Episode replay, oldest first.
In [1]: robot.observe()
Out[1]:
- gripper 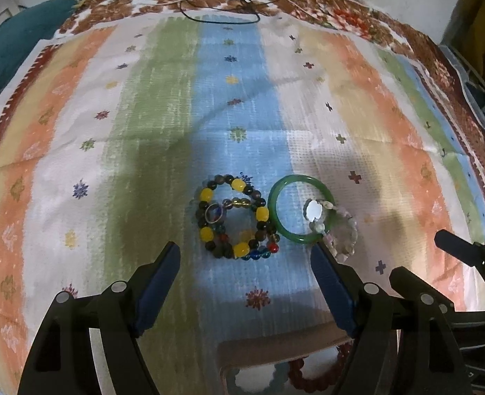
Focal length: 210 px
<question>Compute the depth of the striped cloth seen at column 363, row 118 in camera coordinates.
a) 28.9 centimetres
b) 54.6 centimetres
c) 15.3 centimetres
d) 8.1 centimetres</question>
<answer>a</answer>
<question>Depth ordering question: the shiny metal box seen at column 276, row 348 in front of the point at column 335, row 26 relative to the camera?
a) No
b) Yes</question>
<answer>b</answer>
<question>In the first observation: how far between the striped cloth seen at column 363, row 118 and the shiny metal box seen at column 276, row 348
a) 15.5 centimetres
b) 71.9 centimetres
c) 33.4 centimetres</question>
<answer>c</answer>
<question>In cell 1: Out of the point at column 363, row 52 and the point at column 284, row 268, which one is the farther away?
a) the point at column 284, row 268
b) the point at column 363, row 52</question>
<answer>b</answer>
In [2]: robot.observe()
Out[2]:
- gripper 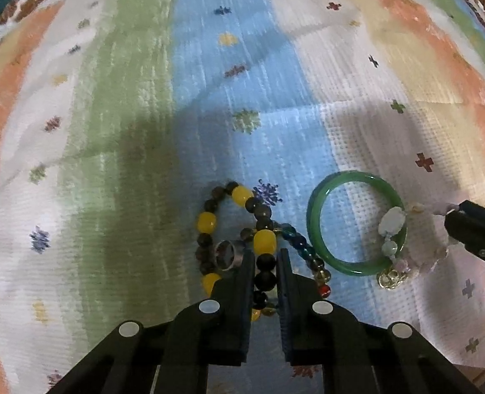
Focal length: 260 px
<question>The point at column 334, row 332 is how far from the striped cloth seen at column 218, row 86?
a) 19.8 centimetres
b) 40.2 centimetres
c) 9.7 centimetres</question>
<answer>a</answer>
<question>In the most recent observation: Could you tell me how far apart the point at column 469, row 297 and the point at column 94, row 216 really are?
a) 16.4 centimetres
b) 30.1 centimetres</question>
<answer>b</answer>
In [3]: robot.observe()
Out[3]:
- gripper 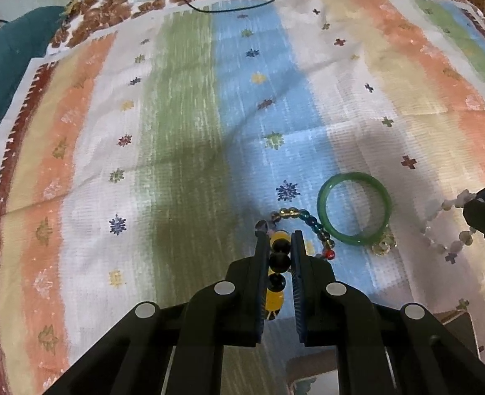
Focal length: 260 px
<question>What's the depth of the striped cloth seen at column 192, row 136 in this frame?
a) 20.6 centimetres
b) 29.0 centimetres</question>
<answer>b</answer>
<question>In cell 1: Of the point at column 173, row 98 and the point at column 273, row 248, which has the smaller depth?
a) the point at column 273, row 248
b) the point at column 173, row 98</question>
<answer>a</answer>
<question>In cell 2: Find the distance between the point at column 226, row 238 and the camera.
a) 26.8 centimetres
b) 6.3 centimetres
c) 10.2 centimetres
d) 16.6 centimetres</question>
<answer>d</answer>
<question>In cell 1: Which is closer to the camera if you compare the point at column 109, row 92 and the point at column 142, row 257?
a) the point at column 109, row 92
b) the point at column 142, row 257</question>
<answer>b</answer>
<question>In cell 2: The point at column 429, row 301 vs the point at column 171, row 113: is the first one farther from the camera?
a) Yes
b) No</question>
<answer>b</answer>
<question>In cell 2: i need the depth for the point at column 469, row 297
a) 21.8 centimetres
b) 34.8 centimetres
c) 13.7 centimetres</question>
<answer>c</answer>
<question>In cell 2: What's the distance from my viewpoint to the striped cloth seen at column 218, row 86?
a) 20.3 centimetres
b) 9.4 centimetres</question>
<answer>a</answer>
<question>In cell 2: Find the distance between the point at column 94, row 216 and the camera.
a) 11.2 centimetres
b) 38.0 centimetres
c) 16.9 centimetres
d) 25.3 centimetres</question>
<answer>c</answer>
